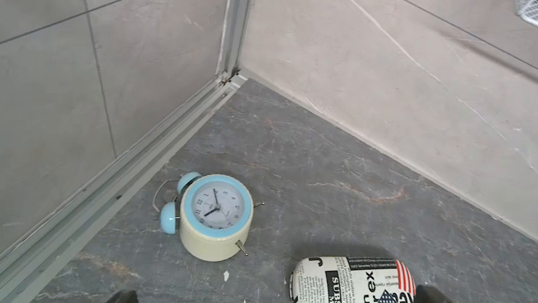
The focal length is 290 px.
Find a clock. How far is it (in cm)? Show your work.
Pixel: (215, 203)
Edges: (162, 208), (250, 223)
Size in the image = sqrt((250 - 162)^2 + (223 - 208)^2) = 89 px
Physical size: about 9.8 cm
Distance from the camera = focal length * physical size / size in the image = 290 * 9.8 / 89 = 31.9 cm
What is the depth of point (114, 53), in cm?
33.2
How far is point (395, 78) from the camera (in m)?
0.486
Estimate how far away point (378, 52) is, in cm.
47.4
